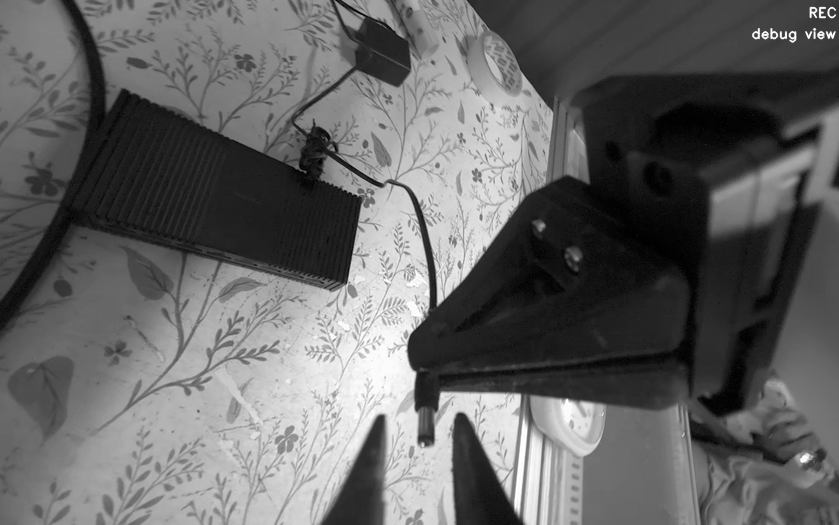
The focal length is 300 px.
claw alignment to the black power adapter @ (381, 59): left by 31 mm, then up by 123 mm
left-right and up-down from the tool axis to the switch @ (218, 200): left by 114 mm, then up by 41 mm
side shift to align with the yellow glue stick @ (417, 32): right by 3 mm
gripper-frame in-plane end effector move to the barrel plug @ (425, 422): right by 3 mm, then up by 6 mm
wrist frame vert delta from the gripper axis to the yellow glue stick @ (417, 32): up by 155 mm
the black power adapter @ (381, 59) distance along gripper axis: 264 mm
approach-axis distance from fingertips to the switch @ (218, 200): 107 mm
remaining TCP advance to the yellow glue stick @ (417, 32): 336 mm
